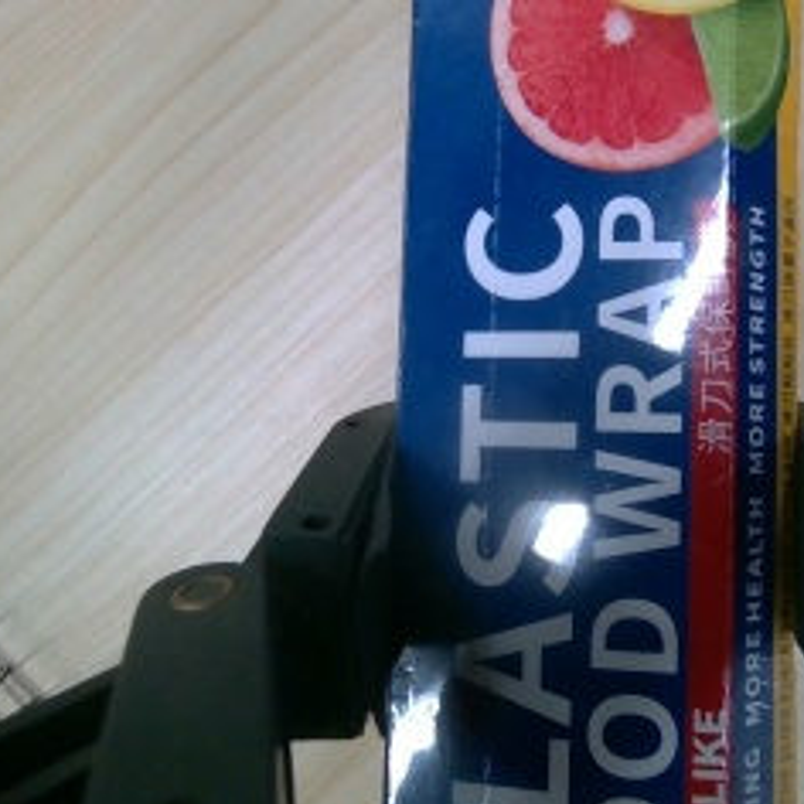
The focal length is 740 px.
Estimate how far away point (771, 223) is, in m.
0.082
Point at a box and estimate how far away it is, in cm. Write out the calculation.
Pixel: (591, 689)
Edge pixels: (400, 407), (792, 410)
Apparent size = √((792 − 400)² + (410 − 407)²) = 392 px
Real size ≈ 4.5 cm
Distance from the camera = focal length × real size / apparent size = 740 × 4.5 / 392 = 8.5 cm
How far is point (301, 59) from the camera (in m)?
0.213
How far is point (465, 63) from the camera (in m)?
0.087
